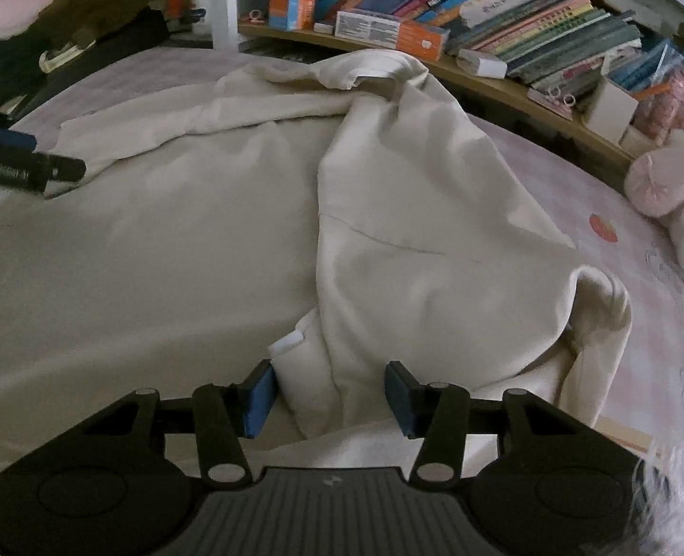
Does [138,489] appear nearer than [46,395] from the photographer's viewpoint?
Yes

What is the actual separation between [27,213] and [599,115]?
24.49 inches

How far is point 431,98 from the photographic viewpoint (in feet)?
0.97

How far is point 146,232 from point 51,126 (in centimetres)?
31.4

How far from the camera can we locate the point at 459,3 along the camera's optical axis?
35.0cm

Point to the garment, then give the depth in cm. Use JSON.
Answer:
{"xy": [175, 253], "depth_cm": 20.4}

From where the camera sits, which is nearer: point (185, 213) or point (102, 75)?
point (185, 213)

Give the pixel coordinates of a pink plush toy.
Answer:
(675,192)

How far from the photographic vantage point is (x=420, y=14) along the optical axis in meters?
0.39

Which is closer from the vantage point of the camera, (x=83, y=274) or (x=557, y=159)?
(x=83, y=274)

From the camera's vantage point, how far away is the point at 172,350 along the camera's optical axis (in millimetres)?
166

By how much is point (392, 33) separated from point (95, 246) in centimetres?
41.9

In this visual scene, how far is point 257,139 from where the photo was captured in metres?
0.29

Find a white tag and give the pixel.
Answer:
(287, 342)

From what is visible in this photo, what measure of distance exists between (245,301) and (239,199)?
3.42 inches

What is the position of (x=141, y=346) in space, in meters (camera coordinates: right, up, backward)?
(-0.106, -0.036, -0.165)

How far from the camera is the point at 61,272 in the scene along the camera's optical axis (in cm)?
18.5

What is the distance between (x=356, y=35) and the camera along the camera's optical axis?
400mm

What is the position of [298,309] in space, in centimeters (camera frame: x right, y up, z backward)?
(-2.3, -1.7, -18.9)

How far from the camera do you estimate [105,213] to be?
8.69 inches
